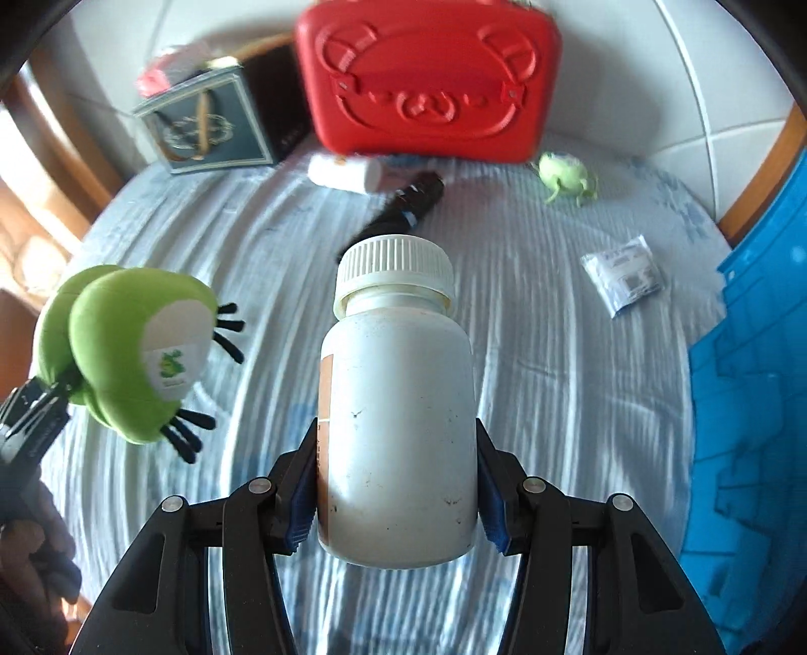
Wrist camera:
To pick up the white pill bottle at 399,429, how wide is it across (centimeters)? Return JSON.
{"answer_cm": 4.9}
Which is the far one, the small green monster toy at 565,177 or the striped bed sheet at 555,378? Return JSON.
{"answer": "small green monster toy"}
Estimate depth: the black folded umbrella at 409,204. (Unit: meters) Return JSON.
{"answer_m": 0.297}
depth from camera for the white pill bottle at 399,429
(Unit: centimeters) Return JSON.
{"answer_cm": 8.0}
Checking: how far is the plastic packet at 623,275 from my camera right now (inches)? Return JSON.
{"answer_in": 10.6}
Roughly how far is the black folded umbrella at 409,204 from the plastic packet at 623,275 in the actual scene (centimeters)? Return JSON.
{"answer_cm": 24.8}
